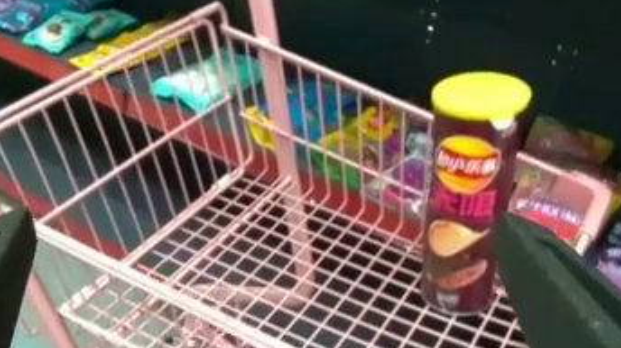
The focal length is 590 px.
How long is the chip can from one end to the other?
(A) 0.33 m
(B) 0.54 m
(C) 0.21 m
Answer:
(C)
